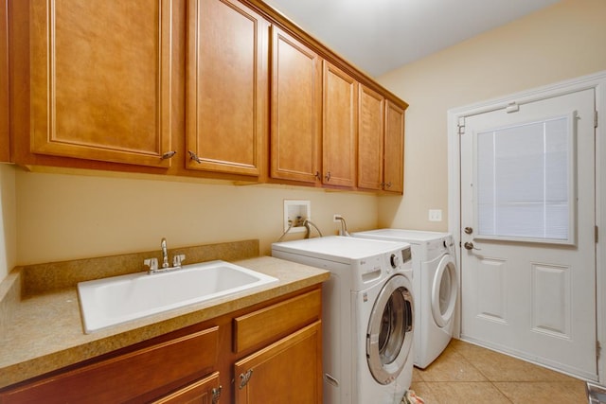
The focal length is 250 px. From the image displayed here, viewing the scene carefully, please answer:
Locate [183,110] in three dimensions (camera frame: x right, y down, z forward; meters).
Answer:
(-0.51, -0.39, 1.07)

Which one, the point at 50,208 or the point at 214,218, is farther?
the point at 214,218

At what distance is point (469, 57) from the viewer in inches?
88.2

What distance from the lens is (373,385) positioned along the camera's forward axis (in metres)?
1.27

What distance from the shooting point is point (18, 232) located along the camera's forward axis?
0.96 metres

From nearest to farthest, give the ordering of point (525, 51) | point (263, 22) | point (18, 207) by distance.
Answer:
point (18, 207), point (263, 22), point (525, 51)

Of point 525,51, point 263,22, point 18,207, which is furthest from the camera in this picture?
point 525,51

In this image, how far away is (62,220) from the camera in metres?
1.04

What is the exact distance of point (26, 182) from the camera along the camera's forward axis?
979 mm

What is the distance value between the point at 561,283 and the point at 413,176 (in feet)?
4.53

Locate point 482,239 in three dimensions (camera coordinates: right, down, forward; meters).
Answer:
(1.57, 0.33, 2.16)

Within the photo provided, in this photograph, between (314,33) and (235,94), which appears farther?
(314,33)

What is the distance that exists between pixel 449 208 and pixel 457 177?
0.98 feet

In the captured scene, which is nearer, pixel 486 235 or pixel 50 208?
pixel 50 208

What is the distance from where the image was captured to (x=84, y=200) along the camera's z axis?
1.09 meters

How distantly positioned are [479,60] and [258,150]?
7.28ft

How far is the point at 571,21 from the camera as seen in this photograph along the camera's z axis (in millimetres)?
1789

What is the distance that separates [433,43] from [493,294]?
229 cm

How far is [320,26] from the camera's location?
6.75ft

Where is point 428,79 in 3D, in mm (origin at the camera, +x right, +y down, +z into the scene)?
(1259, -1235, 2486)

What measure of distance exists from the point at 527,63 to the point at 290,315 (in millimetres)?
2595

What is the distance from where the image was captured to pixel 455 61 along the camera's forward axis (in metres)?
2.31

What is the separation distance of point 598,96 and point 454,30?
43.9 inches
